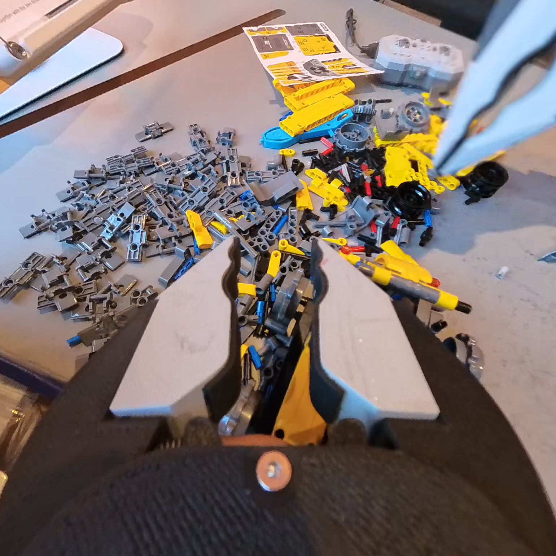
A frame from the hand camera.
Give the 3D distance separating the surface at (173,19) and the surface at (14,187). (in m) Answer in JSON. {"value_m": 0.344}
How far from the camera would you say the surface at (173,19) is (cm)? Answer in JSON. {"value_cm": 40.8}
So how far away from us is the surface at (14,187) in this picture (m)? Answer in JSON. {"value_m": 0.252}
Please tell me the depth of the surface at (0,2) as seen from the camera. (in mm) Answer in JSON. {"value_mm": 218}
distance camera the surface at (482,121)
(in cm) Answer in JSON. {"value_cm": 34.2}
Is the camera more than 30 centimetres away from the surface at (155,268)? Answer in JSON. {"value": false}
